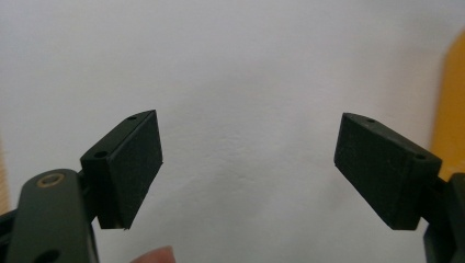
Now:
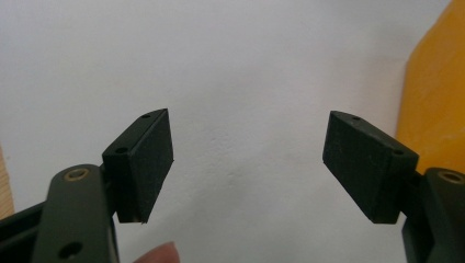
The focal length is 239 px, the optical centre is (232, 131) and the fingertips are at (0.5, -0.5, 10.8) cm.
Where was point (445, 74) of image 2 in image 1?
out of view
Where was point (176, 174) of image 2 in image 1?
[181, 175]
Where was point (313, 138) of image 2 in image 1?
[334, 139]
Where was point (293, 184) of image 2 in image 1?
[312, 190]
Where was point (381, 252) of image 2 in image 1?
out of view
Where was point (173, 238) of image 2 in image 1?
[171, 242]
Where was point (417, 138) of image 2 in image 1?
[461, 143]
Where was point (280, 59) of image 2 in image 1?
[297, 51]
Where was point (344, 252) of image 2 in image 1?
out of view
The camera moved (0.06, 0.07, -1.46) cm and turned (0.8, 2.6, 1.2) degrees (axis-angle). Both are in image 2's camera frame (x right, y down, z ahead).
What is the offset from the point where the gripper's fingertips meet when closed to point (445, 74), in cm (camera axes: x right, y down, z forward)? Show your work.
Match in image 1: out of view, so can't triangulate
Depth ≈ 12.3 cm
Right of the camera ≈ 11.1 cm
Down from the camera ≈ -3.0 cm
Offset = (right, down, depth) − fingertips = (11.1, -3.0, 12.3) − (0.5, -0.5, 10.8) = (10.6, -2.5, 1.5) cm
Between the fingers? no
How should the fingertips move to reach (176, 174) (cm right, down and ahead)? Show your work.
Match in image 1: (181, 175)
Lens distortion: small
With the camera's turn undone = (181, 175) rotated by (-0.8, -2.6, -1.2) degrees = (170, 180)
Parallax in x = 170 − 176 = -6 px, too small to triangulate
Depth ≈ 14.5 cm
Right of the camera = (x − centre x) × depth / focal length = (176 − 232) × 14.5 / 239 = -3.4 cm
Down from the camera = (y − centre y) × depth / focal length = (174 − 131) × 14.5 / 239 = 2.6 cm
Offset = (right, down, depth) − fingertips = (-3.4, 2.6, 14.5) − (0.5, -0.5, 10.8) = (-3.9, 3.1, 3.7) cm
Between the fingers? no
